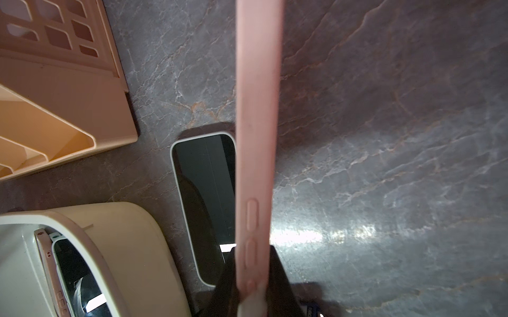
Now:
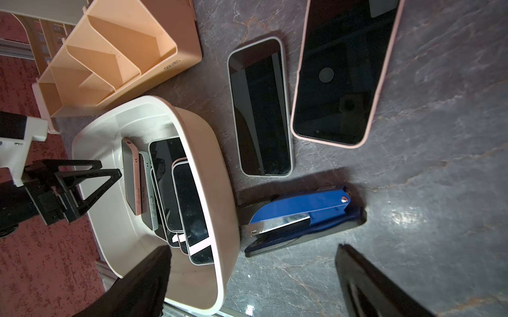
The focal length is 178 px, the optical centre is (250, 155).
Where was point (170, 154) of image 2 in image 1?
hidden
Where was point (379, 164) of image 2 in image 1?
[351, 284]
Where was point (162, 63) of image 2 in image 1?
[75, 154]
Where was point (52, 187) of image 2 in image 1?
out of view
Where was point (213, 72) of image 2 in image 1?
[154, 155]
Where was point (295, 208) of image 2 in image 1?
out of view
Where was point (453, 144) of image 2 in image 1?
[425, 274]
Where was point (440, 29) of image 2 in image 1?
[405, 158]
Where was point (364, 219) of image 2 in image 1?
out of view
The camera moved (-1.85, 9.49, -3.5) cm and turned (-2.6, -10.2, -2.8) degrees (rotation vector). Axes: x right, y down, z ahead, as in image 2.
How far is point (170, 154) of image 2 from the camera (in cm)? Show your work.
In image 1: hidden, so can't triangulate
Depth ≈ 28.9 cm
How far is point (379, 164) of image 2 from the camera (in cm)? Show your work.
In image 1: (351, 284)
Lens distortion: small, but non-square pixels can throw off triangulation
Depth ≈ 17.8 cm
